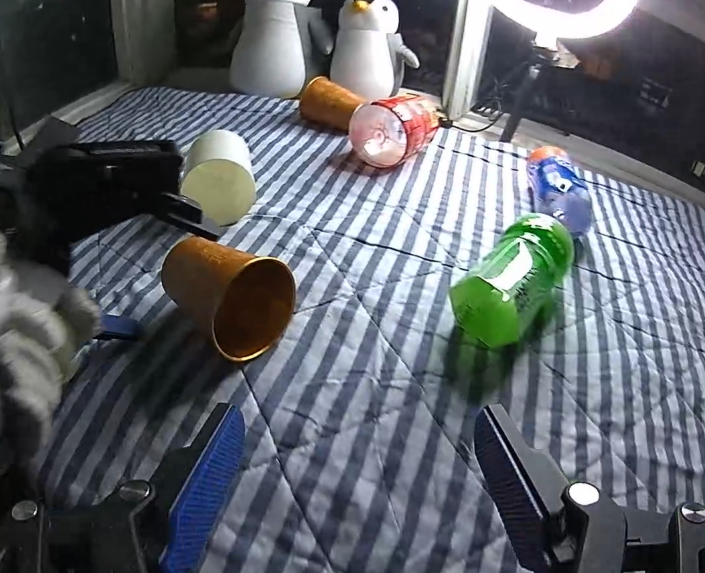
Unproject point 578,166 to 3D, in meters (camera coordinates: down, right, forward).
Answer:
(-0.208, 0.386, 0.606)

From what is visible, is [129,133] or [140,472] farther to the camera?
[129,133]

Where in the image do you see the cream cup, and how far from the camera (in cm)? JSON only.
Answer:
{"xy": [218, 179], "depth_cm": 36.6}

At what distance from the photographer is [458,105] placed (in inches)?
27.09

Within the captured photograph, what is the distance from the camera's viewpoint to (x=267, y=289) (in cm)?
29.4

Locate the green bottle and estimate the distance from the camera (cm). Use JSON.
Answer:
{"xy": [512, 281], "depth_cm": 27.7}

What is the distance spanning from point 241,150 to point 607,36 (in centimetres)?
64.6

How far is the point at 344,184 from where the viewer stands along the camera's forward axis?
1.523 ft

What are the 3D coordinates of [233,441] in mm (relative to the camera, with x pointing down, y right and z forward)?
(44, -34, 109)

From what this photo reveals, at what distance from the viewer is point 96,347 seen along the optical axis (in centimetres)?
27.5

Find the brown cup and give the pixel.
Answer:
(230, 297)

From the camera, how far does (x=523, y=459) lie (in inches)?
3.45

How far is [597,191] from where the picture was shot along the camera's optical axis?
0.516 metres

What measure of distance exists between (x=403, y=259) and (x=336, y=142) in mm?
256

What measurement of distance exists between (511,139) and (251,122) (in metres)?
0.411

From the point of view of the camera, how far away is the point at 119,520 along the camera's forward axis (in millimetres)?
63

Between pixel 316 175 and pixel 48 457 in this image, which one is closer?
pixel 48 457

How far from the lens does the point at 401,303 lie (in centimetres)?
33.3

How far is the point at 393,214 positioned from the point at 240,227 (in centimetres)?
15.9

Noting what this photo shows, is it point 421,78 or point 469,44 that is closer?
point 469,44
